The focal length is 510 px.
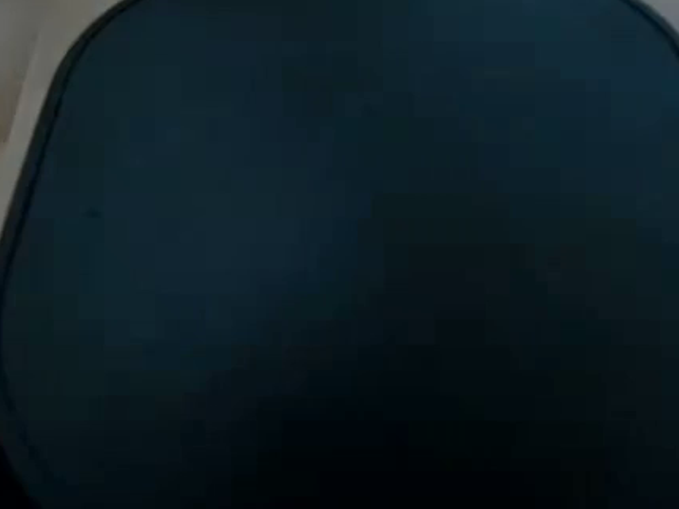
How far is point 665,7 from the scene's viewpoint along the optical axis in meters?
0.335

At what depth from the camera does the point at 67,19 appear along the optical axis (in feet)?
1.082

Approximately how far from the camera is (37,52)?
0.313m

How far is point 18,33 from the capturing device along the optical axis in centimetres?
32.2

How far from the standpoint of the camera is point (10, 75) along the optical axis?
30.1 cm
